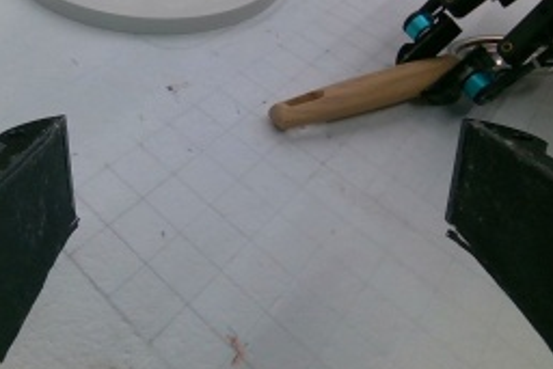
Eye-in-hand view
1. The wooden handle at pixel <389, 87> — depth? Round it. Say it as you would aloud.
Ten inches
